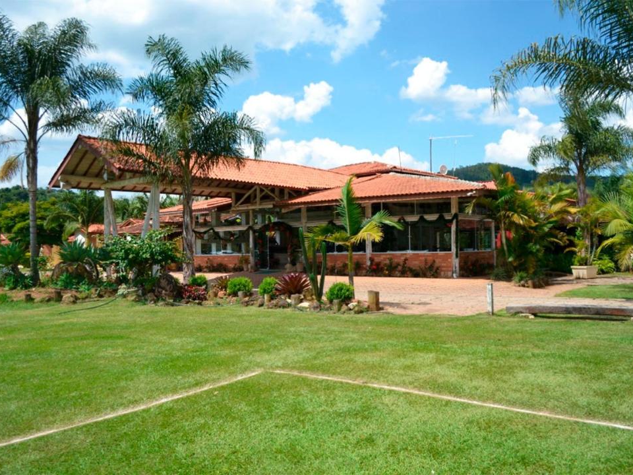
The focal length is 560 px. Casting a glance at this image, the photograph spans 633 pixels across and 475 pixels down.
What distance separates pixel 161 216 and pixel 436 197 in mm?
19092

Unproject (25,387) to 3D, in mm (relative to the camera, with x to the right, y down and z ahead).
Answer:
(-3348, 1725, 6367)

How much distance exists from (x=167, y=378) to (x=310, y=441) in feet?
8.74

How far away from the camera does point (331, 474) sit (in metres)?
4.03

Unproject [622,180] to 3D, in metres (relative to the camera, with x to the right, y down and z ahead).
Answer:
(15.00, -2.80, 27.36)

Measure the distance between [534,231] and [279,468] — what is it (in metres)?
16.0

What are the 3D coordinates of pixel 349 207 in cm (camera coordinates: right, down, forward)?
(81, -73, 1352)

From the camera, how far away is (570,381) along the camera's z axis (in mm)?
6067

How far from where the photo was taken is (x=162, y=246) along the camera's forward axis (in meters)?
16.0

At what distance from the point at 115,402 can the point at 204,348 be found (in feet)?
9.11

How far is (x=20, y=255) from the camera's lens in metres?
17.9

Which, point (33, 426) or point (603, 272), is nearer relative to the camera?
point (33, 426)

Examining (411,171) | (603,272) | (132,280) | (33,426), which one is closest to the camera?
(33,426)

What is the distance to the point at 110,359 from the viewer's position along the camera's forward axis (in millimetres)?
7741

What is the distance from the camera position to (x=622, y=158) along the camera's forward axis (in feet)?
77.9

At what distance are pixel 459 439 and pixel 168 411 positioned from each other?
2759mm

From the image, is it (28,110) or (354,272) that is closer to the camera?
(28,110)

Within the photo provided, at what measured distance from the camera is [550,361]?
6979 millimetres

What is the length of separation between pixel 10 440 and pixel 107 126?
13468mm

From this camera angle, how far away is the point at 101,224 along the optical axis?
146 ft

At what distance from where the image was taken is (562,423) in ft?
15.9

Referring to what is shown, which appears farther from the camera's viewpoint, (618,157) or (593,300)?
(618,157)

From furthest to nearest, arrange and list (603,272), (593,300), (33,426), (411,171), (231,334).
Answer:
(411,171)
(603,272)
(593,300)
(231,334)
(33,426)
